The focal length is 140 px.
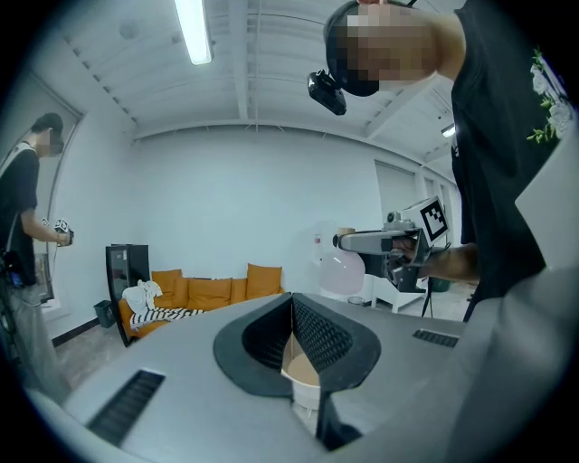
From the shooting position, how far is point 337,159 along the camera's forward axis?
2.052 metres

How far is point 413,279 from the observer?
0.173 m

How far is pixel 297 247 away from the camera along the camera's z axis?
182.5 cm

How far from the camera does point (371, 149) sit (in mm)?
2227

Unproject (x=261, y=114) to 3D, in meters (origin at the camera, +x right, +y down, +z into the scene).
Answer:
(-0.439, -1.730, 1.647)

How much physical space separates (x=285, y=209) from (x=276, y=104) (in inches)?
61.80

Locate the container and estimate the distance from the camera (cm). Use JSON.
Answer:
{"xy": [344, 271], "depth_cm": 20.5}

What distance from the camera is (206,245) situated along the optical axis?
1.614 metres

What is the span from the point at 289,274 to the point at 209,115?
2630 millimetres

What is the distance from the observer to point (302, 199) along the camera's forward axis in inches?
74.36

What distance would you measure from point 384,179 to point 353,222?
1.376 m

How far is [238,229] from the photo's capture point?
170.4cm

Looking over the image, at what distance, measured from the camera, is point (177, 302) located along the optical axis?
1.201 m

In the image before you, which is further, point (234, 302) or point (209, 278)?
point (209, 278)

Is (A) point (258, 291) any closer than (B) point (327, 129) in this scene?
Yes

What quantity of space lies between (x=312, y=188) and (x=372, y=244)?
73.47 inches

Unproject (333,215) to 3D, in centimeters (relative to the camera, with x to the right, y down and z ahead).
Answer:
(62.9, -22.1, 195.5)

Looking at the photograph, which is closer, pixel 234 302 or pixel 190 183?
pixel 234 302
